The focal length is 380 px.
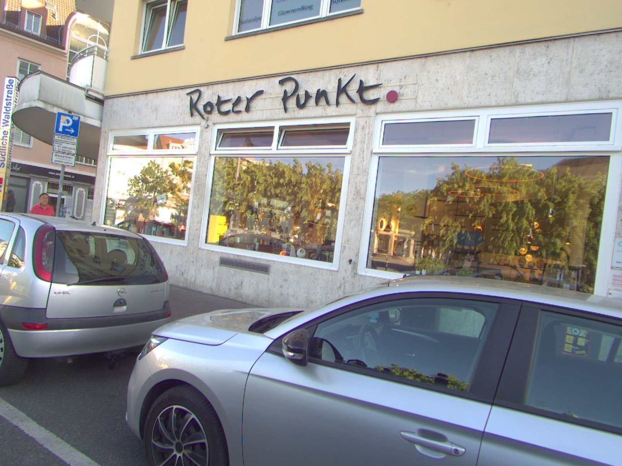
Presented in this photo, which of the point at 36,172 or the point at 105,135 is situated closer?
the point at 105,135

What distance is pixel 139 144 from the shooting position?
10.8 m

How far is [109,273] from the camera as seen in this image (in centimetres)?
358

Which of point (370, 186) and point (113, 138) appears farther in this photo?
point (113, 138)

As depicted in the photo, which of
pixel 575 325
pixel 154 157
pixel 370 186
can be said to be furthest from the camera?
pixel 154 157

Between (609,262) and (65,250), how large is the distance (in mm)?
6145

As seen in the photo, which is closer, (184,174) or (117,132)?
(117,132)

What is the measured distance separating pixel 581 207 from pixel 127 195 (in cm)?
1118

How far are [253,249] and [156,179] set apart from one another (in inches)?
209

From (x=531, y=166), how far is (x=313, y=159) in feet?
11.7

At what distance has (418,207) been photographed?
11.5 meters

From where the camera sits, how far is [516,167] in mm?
6341

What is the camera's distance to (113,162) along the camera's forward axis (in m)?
10.00

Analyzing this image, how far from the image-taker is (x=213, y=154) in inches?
320

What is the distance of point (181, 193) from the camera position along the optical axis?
51.8 ft

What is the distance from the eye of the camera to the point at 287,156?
7.28m

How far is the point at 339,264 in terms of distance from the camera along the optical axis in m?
6.65

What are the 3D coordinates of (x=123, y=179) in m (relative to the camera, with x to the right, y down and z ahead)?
(-5.13, -1.41, 10.26)

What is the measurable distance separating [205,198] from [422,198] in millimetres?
6411

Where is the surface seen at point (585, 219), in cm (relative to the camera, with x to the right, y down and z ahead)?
(539, -24, 788)

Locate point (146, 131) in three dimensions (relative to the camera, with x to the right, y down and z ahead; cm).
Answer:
(-402, -240, 923)

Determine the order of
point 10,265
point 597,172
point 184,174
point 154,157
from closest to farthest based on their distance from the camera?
point 10,265
point 597,172
point 154,157
point 184,174

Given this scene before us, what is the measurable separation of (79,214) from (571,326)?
28508 mm
